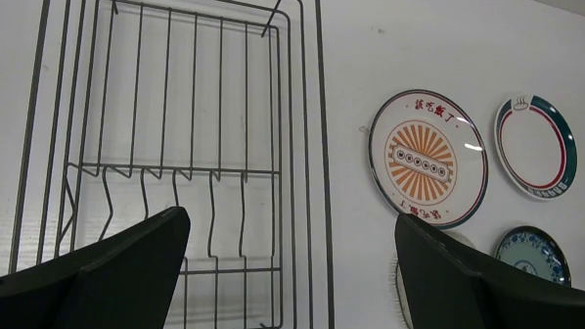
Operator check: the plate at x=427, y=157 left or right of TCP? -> Right
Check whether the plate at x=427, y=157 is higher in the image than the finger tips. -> Yes
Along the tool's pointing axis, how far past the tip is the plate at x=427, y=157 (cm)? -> Approx. 28.9 centimeters
